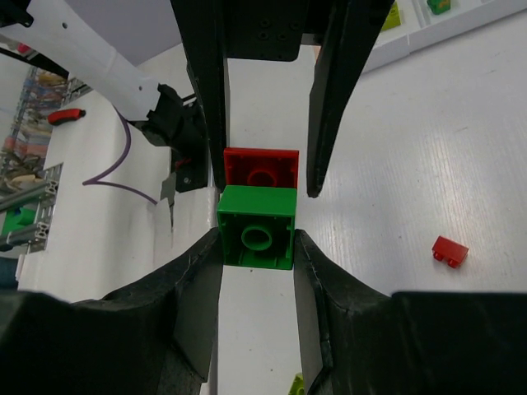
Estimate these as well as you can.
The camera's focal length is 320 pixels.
Q: Sorting items by how far they are from the camera, farthest first, does the red lego seen at 445,248 come after the green lego seen at 255,214? Return JSON.
A: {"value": "no"}
Q: Adding atmospheric haze in post, where far objects fade toward gray, which of the green lego seen at 255,214 or the red lego seen at 445,248 would keep more of its original color? Return JSON.
A: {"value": "the green lego"}
Q: Setting something down next to the red lego seen at 445,248 but not between the red lego seen at 445,248 and the green lego seen at 255,214, which side of the red lego seen at 445,248 should it go, left or right? Return JSON.
A: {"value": "right"}
Q: In a mirror-image copy of this picture, where would the red lego seen at 445,248 be relative to the green lego seen at 255,214: right or left? Return JSON.
A: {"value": "left"}
